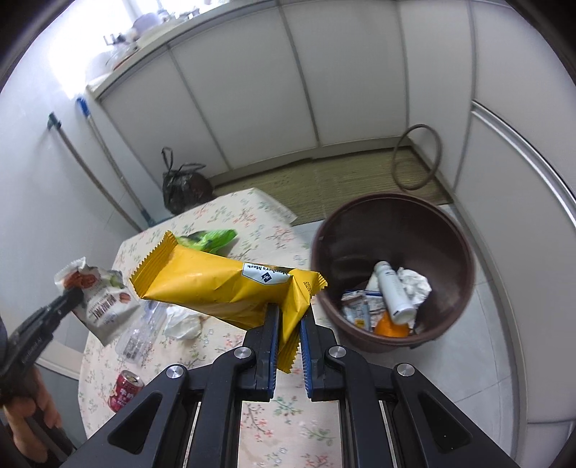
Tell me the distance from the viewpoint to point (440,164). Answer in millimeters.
approx. 592 mm
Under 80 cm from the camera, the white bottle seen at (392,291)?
yes
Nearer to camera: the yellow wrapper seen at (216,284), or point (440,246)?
the yellow wrapper seen at (216,284)
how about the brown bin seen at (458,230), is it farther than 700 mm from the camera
no
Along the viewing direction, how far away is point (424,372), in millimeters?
approx. 401 mm
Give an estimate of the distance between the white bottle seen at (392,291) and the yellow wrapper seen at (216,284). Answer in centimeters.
approx. 40 cm
